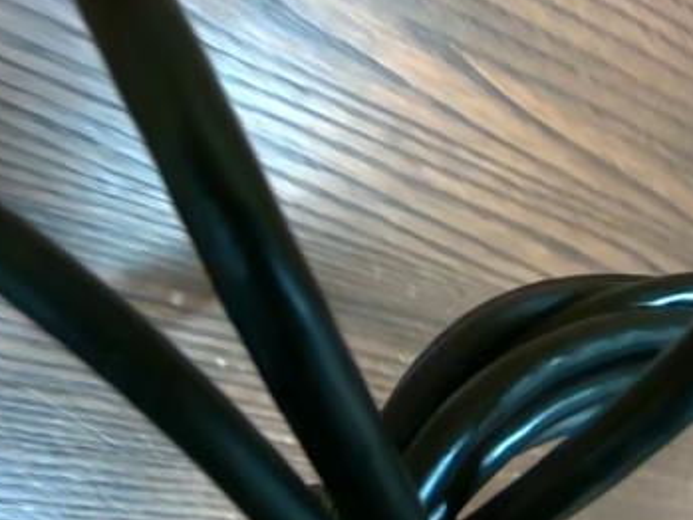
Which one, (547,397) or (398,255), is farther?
(398,255)

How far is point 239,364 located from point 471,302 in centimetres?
7.2

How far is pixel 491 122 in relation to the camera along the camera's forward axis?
0.19m

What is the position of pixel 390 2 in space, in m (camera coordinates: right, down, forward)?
(0.011, -0.066, 0.168)

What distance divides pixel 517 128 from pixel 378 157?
0.157ft

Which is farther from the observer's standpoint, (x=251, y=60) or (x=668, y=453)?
(x=668, y=453)

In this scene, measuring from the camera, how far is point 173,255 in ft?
0.50

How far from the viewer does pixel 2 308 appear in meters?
0.14

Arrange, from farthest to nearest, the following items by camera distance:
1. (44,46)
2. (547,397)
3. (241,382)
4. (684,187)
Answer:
(684,187) > (241,382) > (44,46) > (547,397)

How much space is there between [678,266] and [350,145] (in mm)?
140

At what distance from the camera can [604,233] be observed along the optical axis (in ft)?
0.70

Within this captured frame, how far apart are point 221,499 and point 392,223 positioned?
0.09 m

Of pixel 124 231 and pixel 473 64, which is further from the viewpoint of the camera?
pixel 473 64

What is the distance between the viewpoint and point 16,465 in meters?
0.14

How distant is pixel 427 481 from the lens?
0.274 ft

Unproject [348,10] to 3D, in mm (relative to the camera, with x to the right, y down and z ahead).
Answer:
(1, -62, 164)

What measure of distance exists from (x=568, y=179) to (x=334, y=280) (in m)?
0.09

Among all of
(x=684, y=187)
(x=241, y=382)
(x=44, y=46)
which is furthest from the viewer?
(x=684, y=187)

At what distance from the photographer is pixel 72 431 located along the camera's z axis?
0.15 meters

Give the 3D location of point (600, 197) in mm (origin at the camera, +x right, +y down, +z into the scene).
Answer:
(84, -21, 209)

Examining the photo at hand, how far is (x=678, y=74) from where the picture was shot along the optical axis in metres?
0.22

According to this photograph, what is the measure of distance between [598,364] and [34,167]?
117mm

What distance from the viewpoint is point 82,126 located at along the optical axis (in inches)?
5.58
